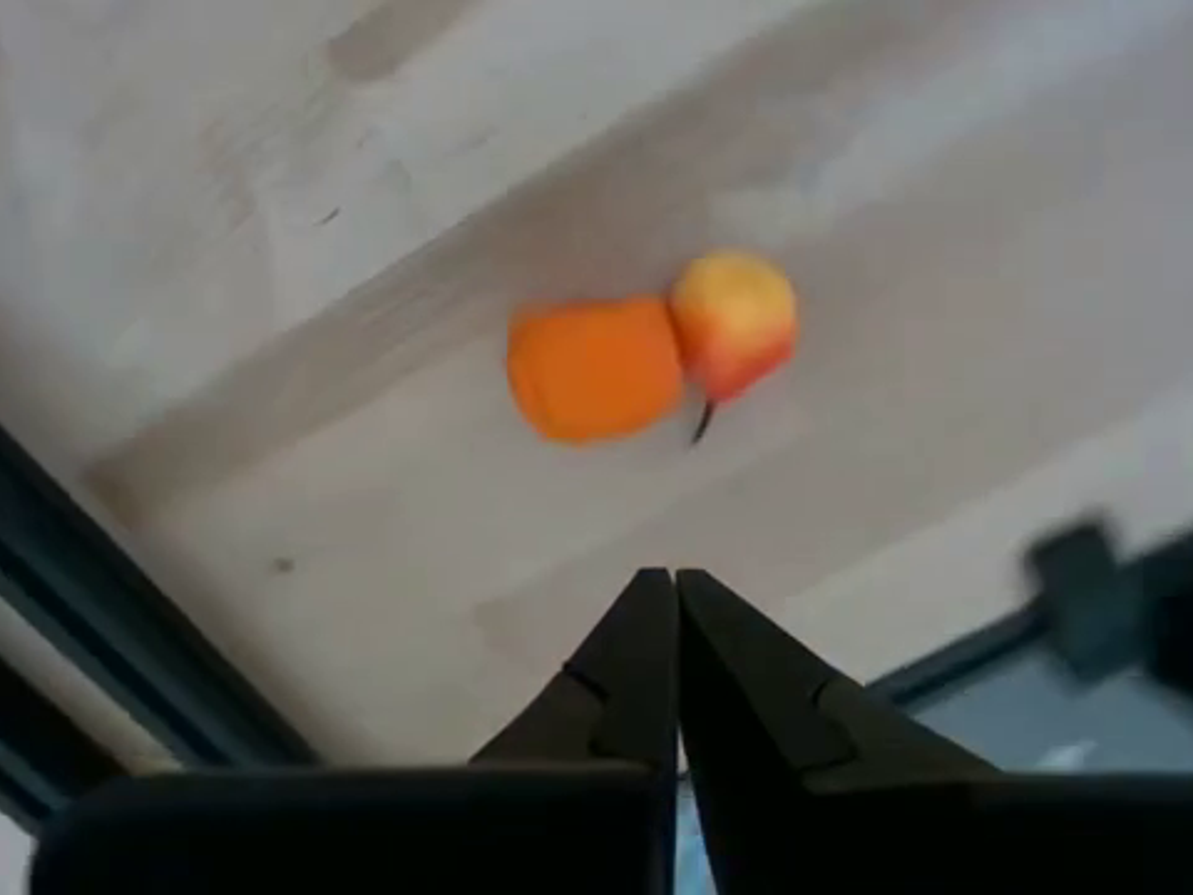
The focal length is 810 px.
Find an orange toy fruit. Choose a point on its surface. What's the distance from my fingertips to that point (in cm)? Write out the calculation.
Where the fingertips would meet: at (667, 596), depth ≈ 11.0 cm
Orange toy fruit: at (595, 351), depth ≈ 19.2 cm
Forward = object depth - fingertip depth = 19.2 - 11.0 = 8.2 cm
Right of the fingertips ≈ -1.0 cm
Down from the fingertips ≈ -4.4 cm
Straight-line distance = √(forward² + right² + down²) = √(8.2² + (-1.0)² + (-4.4)²) = 9.4 cm
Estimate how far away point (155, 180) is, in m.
0.20
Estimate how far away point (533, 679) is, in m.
0.27
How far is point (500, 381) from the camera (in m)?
0.23
